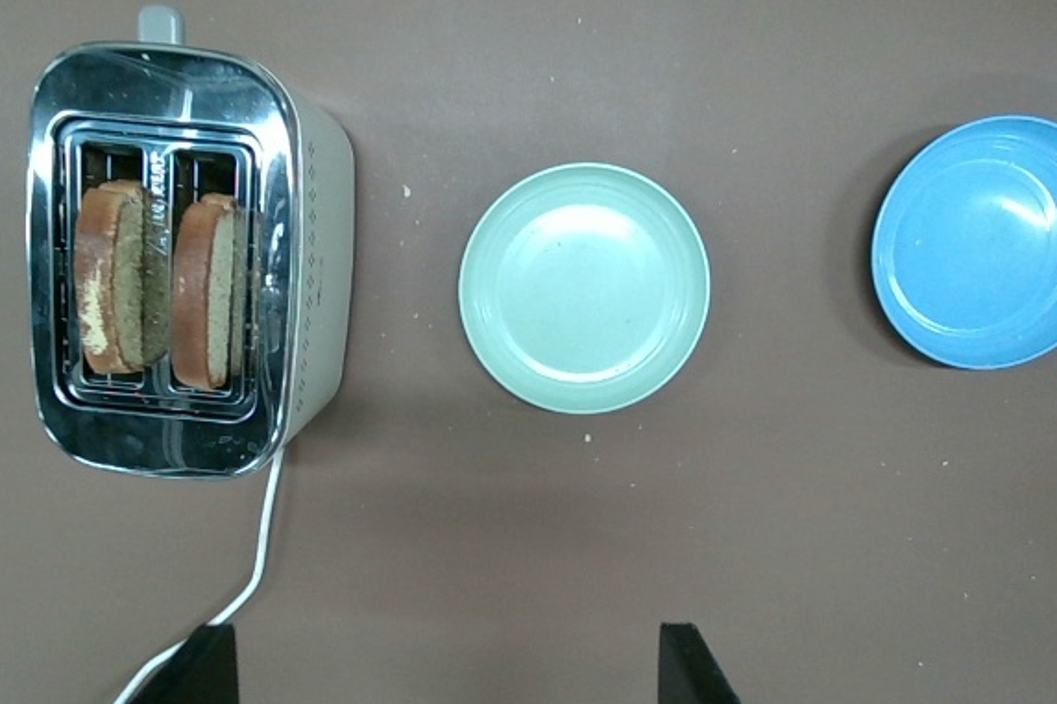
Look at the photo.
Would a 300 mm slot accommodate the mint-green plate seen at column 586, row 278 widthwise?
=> yes
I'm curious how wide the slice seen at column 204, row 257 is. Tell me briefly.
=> About 31 mm.
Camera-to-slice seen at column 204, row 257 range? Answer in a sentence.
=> I'd say 369 mm.
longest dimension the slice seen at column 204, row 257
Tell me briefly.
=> Maybe 105 mm.
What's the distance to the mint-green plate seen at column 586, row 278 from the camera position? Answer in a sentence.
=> The camera is 580 mm from the mint-green plate seen at column 586, row 278.
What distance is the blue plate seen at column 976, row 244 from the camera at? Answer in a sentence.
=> The blue plate seen at column 976, row 244 sits about 574 mm away.
